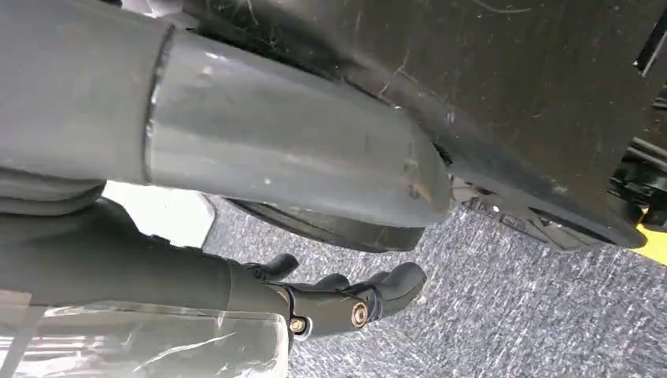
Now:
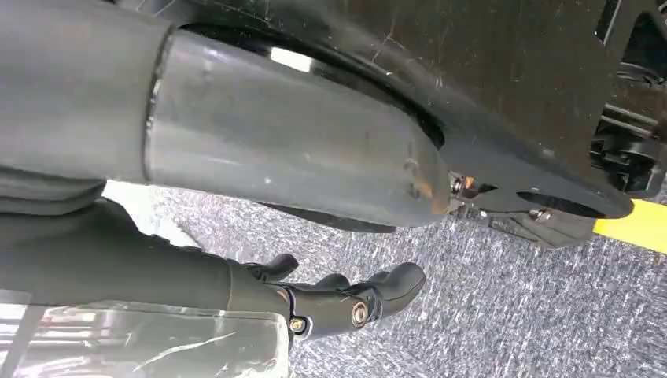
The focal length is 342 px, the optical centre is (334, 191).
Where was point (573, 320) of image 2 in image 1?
[572, 323]
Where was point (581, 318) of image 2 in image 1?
[580, 323]
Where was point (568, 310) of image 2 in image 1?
[567, 313]
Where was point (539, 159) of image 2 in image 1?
[551, 194]
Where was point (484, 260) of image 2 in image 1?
[491, 253]
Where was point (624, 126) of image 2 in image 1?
[651, 160]
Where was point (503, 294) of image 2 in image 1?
[504, 290]
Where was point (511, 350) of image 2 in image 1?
[504, 344]
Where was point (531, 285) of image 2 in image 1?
[534, 284]
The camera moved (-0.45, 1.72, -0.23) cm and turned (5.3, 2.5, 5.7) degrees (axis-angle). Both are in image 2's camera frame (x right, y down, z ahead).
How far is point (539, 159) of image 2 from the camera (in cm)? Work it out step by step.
Match in image 1: (551, 194)
Lens distortion: small
Corrected for the turn = (551, 194) rotated by (-5.3, -2.5, -5.7) degrees = (532, 205)
Shift in y = 205 − 159 = 46 px
Pixels from centre = 205 − 191 = 14 px
Depth = (focal length × move down − pixels from centre × move ahead) / shift = (342 × 1.72 − 14 × (-0.23)) / 46 = (588.24 − (-3.22)) / 46 = 591.46 / 46 = 12.9 cm
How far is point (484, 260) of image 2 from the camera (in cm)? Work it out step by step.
Match in image 1: (491, 253)
Lens distortion: small
Corrected for the turn = (491, 253) rotated by (-5.3, -2.5, -5.7) degrees = (483, 269)
Shift in y = 269 − 260 = 9 px, too small to triangulate
Depth ≈ 62.8 cm
